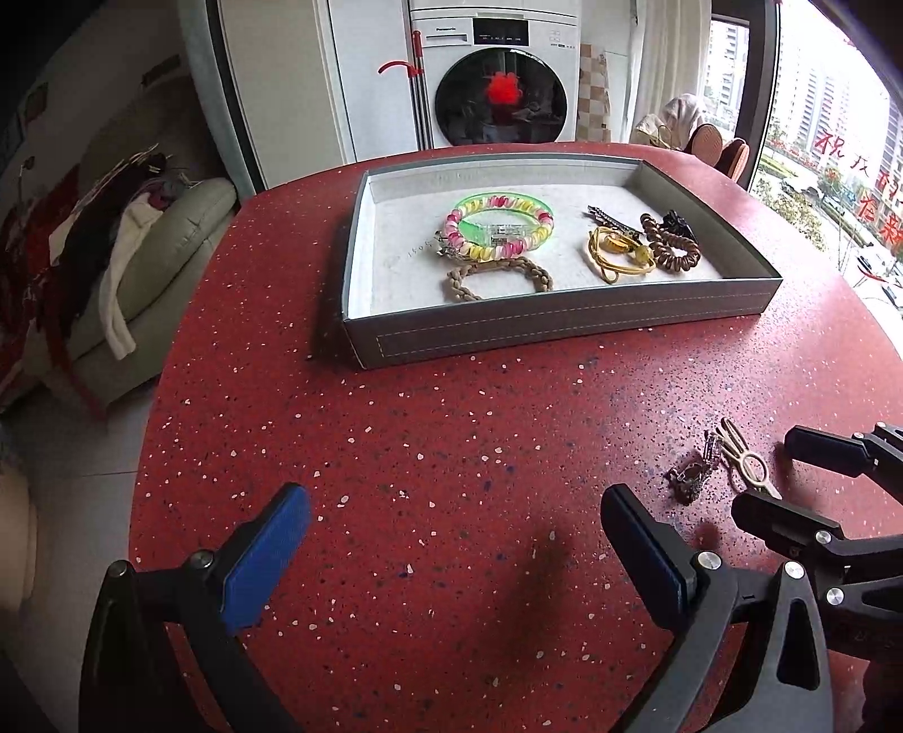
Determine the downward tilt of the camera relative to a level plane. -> 51°.
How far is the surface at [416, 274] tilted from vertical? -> 89°.
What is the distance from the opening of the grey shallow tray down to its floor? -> 1.3 inches.
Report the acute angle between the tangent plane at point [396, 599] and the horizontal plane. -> 0°.
